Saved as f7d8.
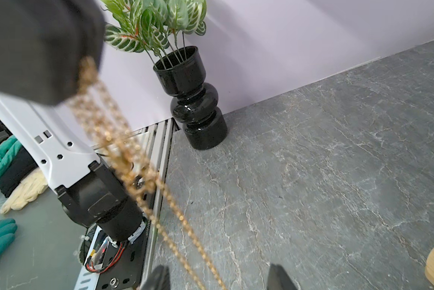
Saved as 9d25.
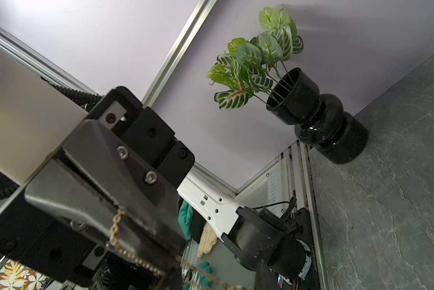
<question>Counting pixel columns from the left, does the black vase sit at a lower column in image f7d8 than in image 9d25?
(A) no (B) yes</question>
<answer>B</answer>
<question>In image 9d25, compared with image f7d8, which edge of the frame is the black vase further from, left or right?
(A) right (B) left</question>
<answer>B</answer>
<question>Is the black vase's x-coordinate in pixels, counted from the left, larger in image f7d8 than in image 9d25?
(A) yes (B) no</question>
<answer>B</answer>
